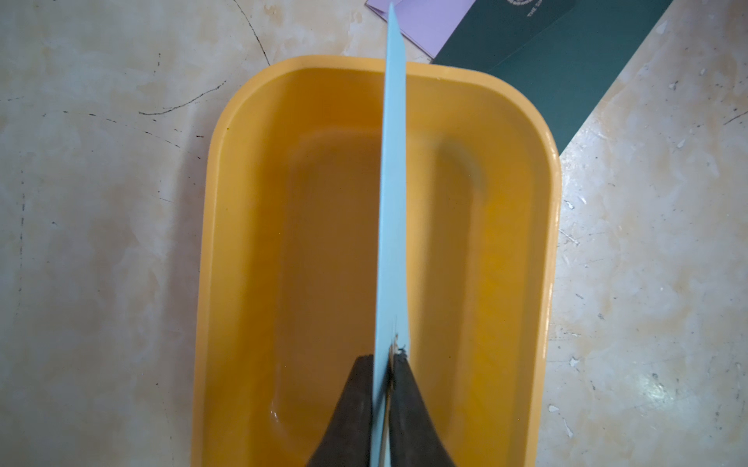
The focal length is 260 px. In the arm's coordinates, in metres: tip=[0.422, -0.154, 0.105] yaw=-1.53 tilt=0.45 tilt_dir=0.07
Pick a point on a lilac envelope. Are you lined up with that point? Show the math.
Lilac envelope: pixel (429, 18)
Spot straight below the gripper: (376, 371)
Offset right in the picture ≈ 0.037 m
Offset up in the picture ≈ 0.185 m
Picture right, in the arm's axes = (cos(yaw), sin(yaw)) = (cos(-1.53), sin(-1.53)) = (0.041, -0.999)
Picture up, in the arm's axes = (-sin(yaw), cos(yaw)) = (0.999, 0.041)
Move = offset right × picture right + offset up × picture up = 0.037 × (0.041, -0.999) + 0.185 × (0.999, 0.041) = (0.186, -0.029) m
Goal = tip + move = (0.422, -0.154) + (0.186, -0.029) = (0.608, -0.183) m
Length of the move = √(0.186² + (-0.029)²) = 0.188 m
Lined up (within 0.02 m)? 0.188 ≥ 0.02, so no
